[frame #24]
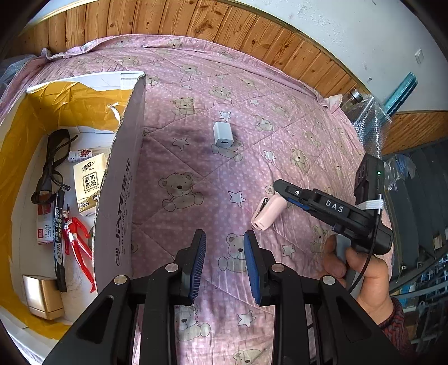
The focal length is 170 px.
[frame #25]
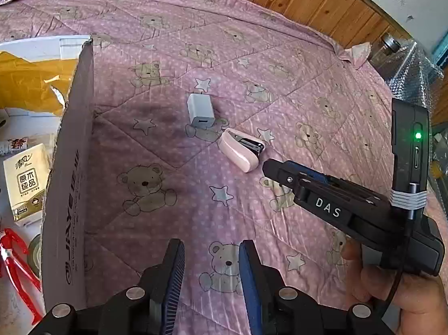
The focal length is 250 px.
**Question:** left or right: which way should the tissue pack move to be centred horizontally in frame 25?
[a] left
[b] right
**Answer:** [b] right

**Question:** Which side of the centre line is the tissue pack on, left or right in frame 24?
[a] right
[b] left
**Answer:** [b] left

